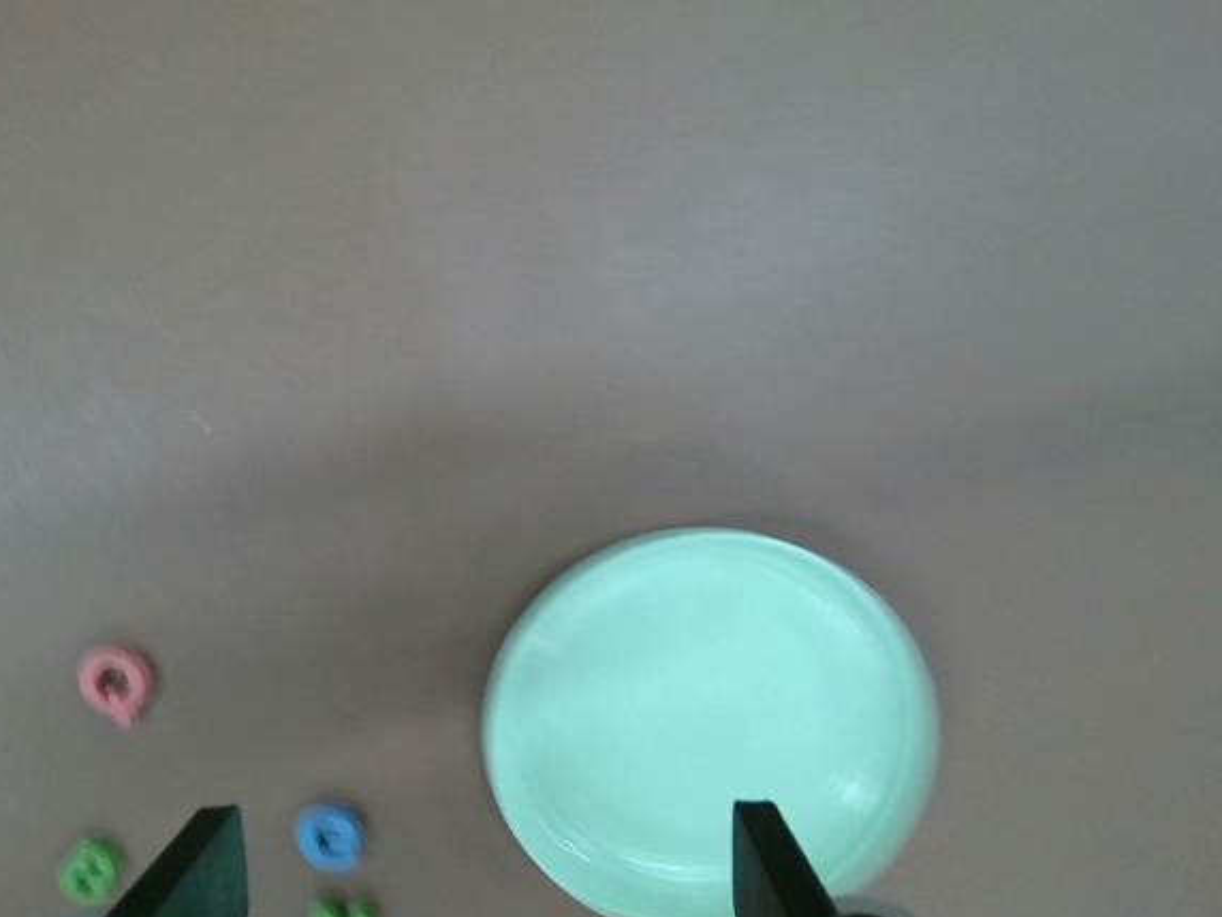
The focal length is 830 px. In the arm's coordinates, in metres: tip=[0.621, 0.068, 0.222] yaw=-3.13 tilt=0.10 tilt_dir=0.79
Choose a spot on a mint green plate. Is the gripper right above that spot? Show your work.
Mint green plate: at (701, 667)
Spot straight below the gripper: (548, 556)
Gap right in the image ≈ 0.071 m
Gap up in the image ≈ -0.053 m
Image right, in the arm's axes = (cos(yaw), sin(yaw)) = (cos(-3.13), sin(-3.13)) = (-1.000, -0.012)
Image up, in the arm's axes = (-sin(yaw), cos(yaw)) = (0.012, -1.000)
Move = gap right · image right + gap up · image up = 0.071 · (-1.000, -0.012) + (-0.053) · (0.012, -1.000) = (-0.072, 0.052) m
New position = tip + move = (0.621, 0.068) + (-0.072, 0.052) = (0.549, 0.120) m
Distance to move = √((-0.072)² + 0.052²) = 0.089 m
Lined up (within 0.02 m)? 0.089 ≥ 0.02, so no
